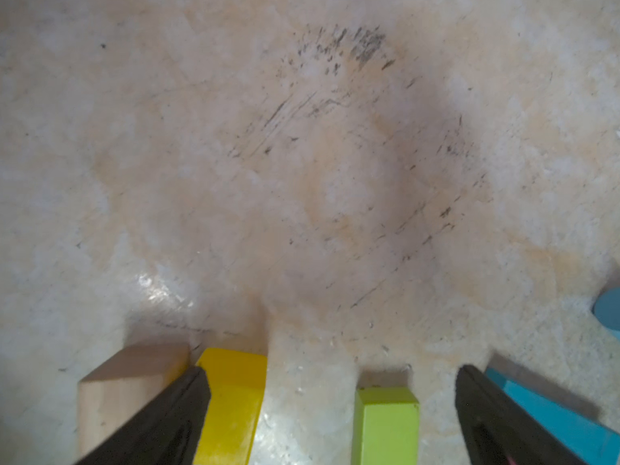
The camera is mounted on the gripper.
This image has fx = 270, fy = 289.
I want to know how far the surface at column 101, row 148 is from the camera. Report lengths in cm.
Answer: Roughly 13.1 cm.
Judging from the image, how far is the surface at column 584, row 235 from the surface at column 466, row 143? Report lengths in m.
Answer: Roughly 0.098 m.
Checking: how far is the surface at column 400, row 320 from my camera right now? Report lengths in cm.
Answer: Roughly 14.7 cm.
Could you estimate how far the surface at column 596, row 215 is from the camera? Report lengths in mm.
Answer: Roughly 161 mm.
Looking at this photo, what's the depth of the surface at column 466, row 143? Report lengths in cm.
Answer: Roughly 15.1 cm.
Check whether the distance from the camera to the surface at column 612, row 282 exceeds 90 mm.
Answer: Yes.
